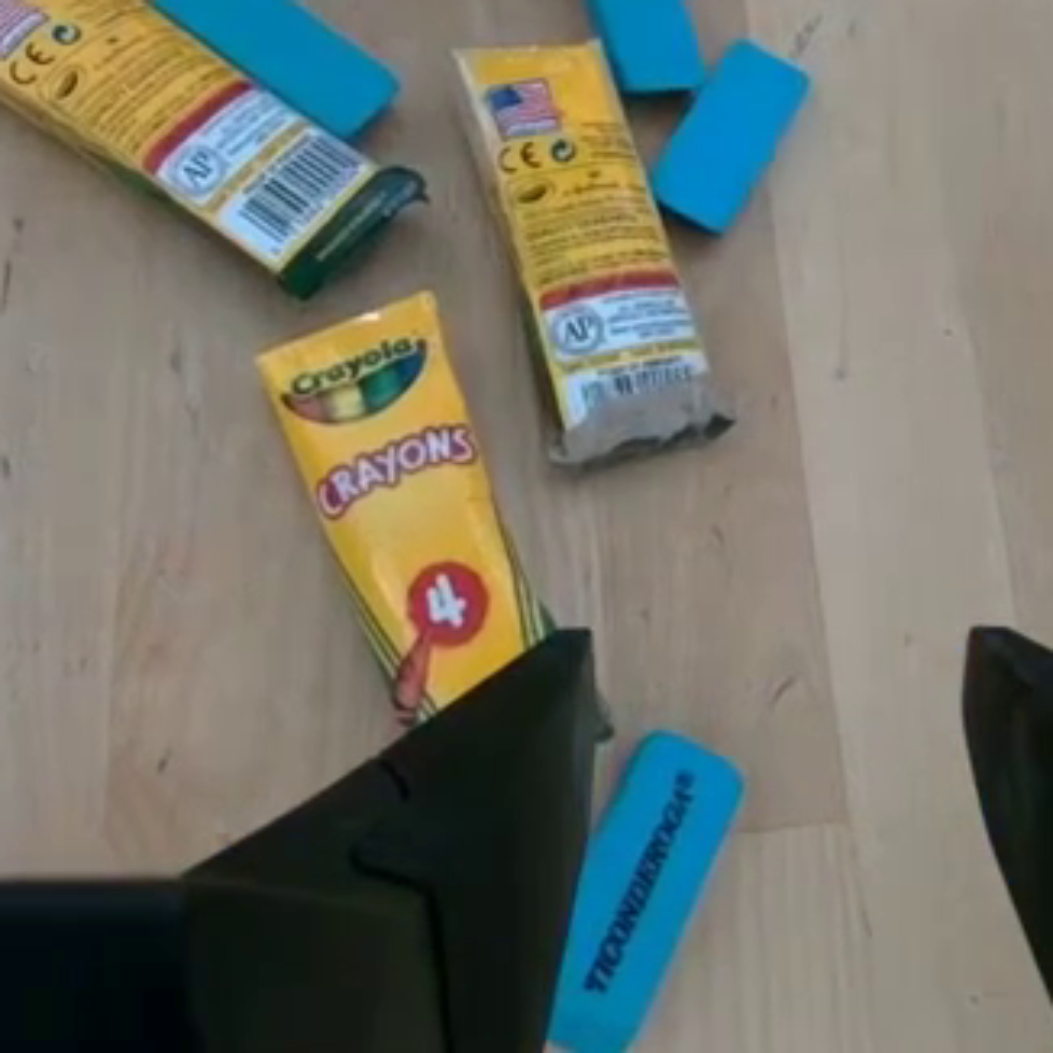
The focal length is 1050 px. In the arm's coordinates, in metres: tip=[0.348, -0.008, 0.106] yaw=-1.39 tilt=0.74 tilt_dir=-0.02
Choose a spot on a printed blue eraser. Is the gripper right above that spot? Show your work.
Printed blue eraser: pixel (230, 4)
Spot straight below the gripper: (635, 766)
Error right in the image ≈ -0.094 m
Error up in the image ≈ 0.157 m
Image right, in the arm's axes = (cos(yaw), sin(yaw)) = (cos(-1.39), sin(-1.39)) = (0.180, -0.984)
Image up, in the arm's axes = (-sin(yaw), cos(yaw)) = (0.984, 0.180)
Move = error right × image right + error up × image up = -0.094 × (0.180, -0.984) + 0.157 × (0.984, 0.180) = (0.138, 0.121) m
Target = tip + move = (0.348, -0.008) + (0.138, 0.121) = (0.486, 0.113) m
Length of the move = √(0.138² + 0.121²) = 0.184 m
Lined up (within 0.02 m)? 0.184 ≥ 0.02, so no
